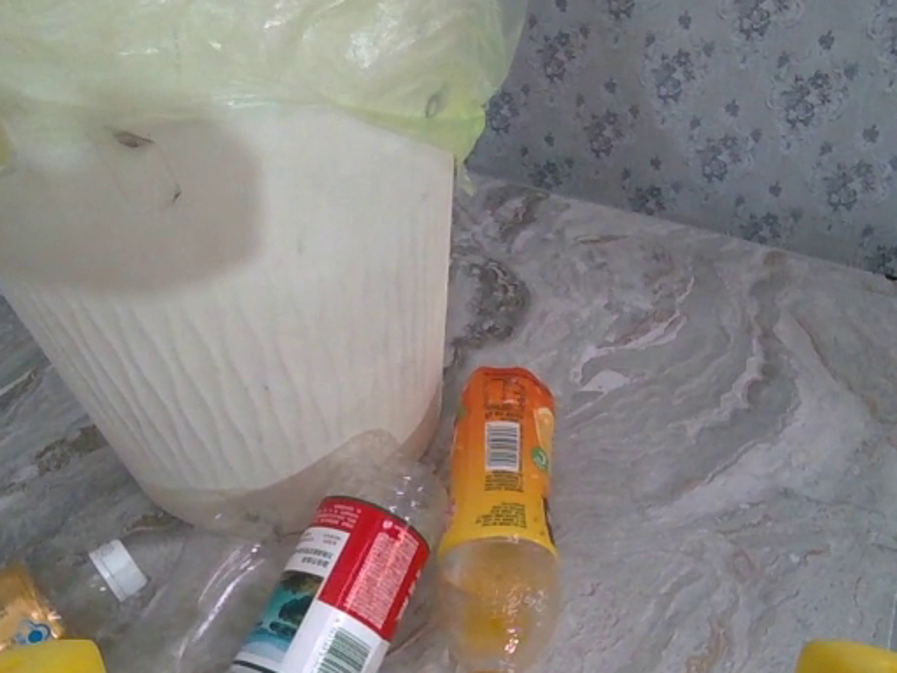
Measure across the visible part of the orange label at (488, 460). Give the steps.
Actual size ≈ 5.5 cm
Opposite edges: (452, 460), (550, 460)
Size in the image = 550 − 452 = 98 px
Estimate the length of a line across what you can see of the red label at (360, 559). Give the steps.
Actual size ≈ 5.0 cm
Opposite edges: (339, 609), (382, 511)
Size in the image = √((382 − 339)² + (609 − 511)²) = 107 px
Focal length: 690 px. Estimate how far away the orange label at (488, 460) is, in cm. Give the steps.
Depth = focal length × actual size / size in the image = 690 × 5.5 / 98 = 38.7 cm
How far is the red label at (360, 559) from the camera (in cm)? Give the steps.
Depth = focal length × actual size / size in the image = 690 × 5.0 / 107 = 32.2 cm
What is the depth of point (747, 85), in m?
0.600
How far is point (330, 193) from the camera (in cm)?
26.0
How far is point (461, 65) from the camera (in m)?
0.269
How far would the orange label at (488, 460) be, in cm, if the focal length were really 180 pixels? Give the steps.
Depth = focal length × actual size / size in the image = 180 × 5.5 / 98 = 10.1 cm
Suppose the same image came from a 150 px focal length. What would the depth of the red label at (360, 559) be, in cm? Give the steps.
Depth = focal length × actual size / size in the image = 150 × 5.0 / 107 = 7.0 cm
